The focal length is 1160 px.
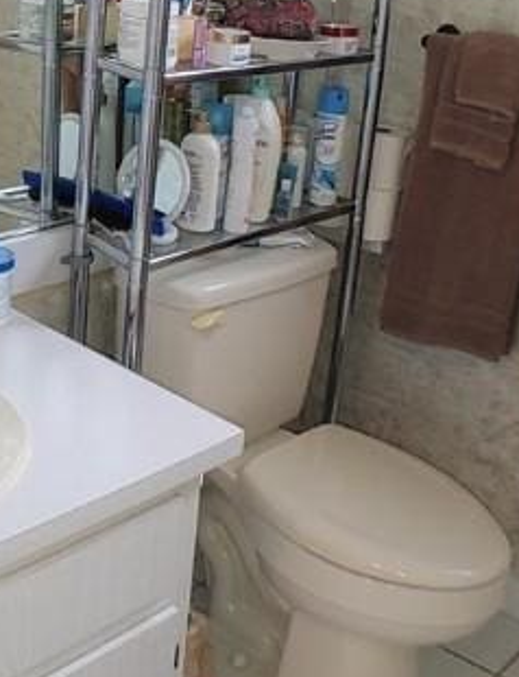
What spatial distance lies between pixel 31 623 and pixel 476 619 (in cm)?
86

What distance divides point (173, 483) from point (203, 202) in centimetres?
69

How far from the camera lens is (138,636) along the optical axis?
5.15 feet

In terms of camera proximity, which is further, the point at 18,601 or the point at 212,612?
the point at 212,612

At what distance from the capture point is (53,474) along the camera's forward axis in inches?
54.9

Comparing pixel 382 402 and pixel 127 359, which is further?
pixel 382 402

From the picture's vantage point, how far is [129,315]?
1.91m

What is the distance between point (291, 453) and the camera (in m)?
2.17

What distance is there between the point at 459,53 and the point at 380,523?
0.88 metres

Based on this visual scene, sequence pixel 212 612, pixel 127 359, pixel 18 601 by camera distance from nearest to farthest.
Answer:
pixel 18 601
pixel 127 359
pixel 212 612

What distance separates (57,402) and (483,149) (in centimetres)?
103

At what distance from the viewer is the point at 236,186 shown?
2041 millimetres

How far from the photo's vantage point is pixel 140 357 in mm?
1962

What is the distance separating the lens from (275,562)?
80.4 inches

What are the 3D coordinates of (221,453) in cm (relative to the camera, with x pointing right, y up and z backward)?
(-5, -15, -153)

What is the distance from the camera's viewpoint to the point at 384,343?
257cm

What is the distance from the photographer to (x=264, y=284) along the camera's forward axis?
2073mm

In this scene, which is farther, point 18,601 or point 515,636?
point 515,636

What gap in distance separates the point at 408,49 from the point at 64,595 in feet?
4.62

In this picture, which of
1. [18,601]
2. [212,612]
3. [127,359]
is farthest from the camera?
[212,612]

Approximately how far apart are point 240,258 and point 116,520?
2.46 ft

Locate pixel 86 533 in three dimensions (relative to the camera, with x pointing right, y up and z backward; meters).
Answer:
(-0.21, -0.23, -1.42)

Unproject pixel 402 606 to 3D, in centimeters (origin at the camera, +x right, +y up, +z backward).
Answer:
(22, -42, -194)
